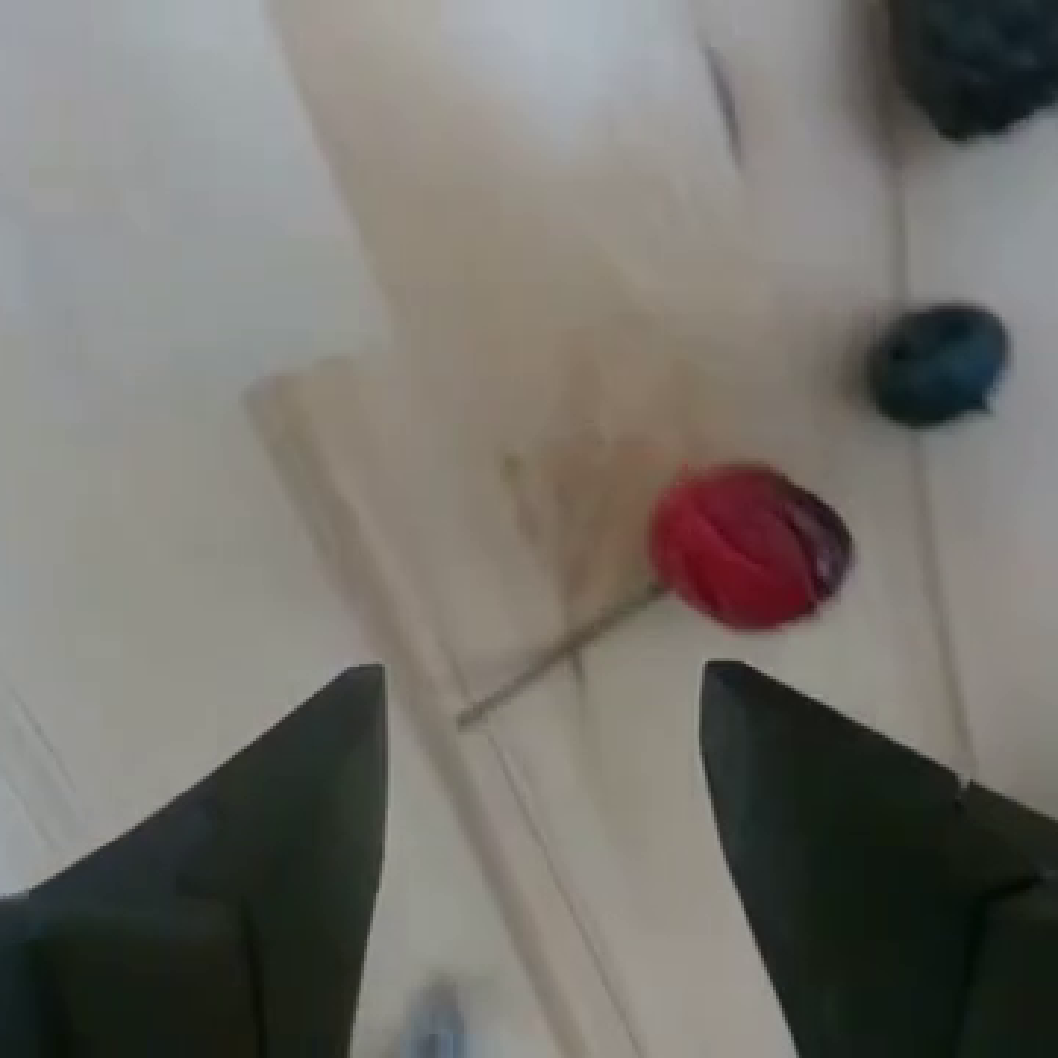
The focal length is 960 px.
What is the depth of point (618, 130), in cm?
11.0
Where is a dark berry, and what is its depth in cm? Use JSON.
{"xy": [997, 57], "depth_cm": 9.6}
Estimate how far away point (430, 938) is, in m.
0.143
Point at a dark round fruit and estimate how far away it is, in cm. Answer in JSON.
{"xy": [938, 357], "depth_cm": 10.9}
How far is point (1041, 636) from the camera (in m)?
0.130
